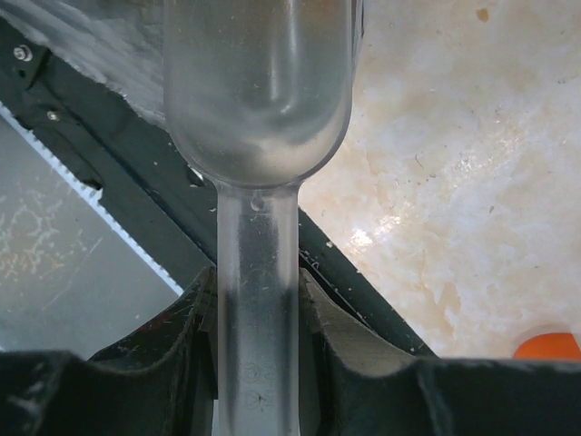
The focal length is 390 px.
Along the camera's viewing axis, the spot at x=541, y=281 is 290 mm out.
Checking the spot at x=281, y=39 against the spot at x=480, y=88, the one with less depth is the spot at x=281, y=39.
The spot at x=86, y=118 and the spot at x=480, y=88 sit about 313 mm from each other.
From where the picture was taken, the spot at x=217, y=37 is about 105 mm away.
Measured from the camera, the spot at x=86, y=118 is 339 mm away.
